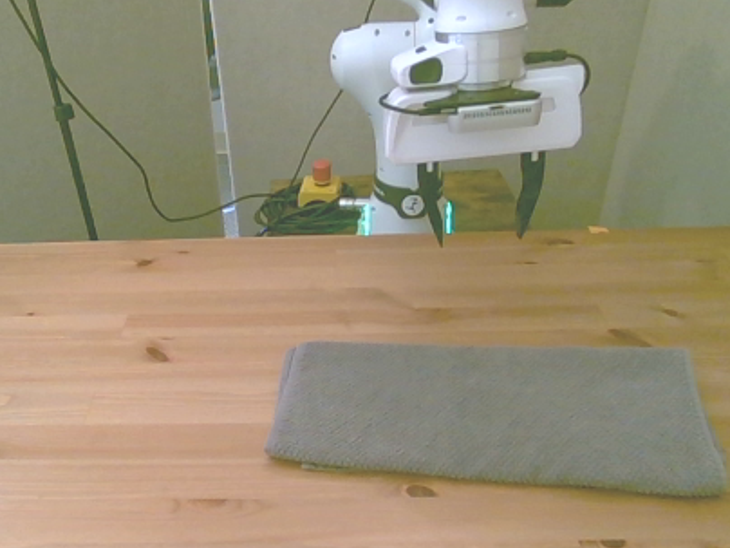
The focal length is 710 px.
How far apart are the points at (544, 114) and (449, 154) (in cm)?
9.9
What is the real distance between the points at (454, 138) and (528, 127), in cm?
7.4
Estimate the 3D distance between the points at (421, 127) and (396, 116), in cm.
3.0
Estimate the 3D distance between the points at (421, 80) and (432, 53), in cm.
3.2
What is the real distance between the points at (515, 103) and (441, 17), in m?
0.113
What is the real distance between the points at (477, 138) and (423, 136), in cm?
5.5
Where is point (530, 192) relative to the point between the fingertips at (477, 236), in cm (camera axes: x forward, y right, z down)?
-3.5, 4.7, -4.3
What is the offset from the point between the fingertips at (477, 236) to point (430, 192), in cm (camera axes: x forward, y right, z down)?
-3.5, -5.8, -4.3
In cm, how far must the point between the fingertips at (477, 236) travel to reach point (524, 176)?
8.2
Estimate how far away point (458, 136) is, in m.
0.715
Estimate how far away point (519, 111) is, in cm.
70.6
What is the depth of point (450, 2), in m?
0.651
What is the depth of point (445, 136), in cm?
71.5
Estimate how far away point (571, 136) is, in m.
0.715
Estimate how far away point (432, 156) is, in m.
0.724
